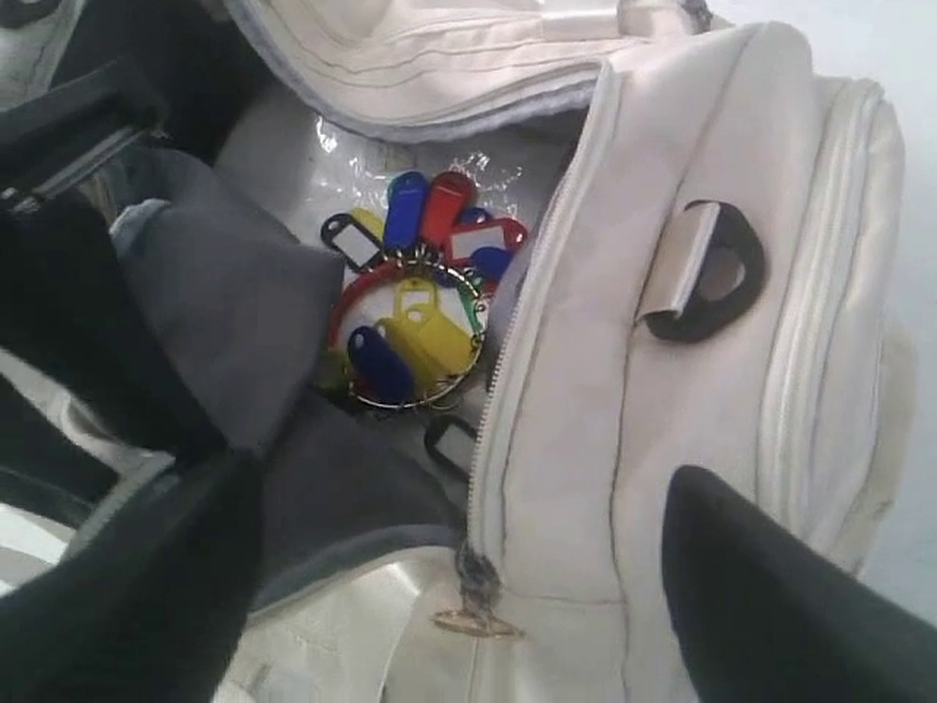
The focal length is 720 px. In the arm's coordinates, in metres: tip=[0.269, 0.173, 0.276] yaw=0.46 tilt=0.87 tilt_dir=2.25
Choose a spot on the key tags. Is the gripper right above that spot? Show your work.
Key tags: pixel (417, 293)
Going straight down, the gripper lands at: (531, 583)
Gap right in the picture ≈ -0.071 m
Gap up in the picture ≈ 0.161 m
Picture right, in the arm's axes = (cos(yaw), sin(yaw)) = (cos(0.46), sin(0.46)) = (0.896, 0.444)
Picture up, in the arm's axes = (-sin(yaw), cos(yaw)) = (-0.444, 0.896)
Move = gap right · picture right + gap up · picture up = -0.071 · (0.896, 0.444) + 0.161 · (-0.444, 0.896) = (-0.135, 0.113) m
Goal = tip + move = (0.269, 0.173) + (-0.135, 0.113) = (0.134, 0.286) m
Length of the move = √((-0.135)² + 0.113²) = 0.176 m
Lined up (within 0.02 m)? 0.176 ≥ 0.02, so no
